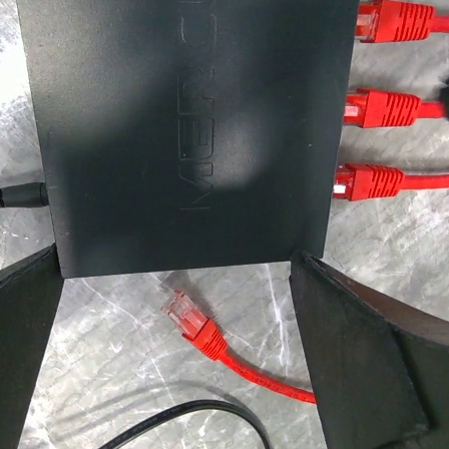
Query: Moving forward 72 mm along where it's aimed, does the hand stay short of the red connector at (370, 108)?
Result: No
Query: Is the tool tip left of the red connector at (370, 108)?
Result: Yes
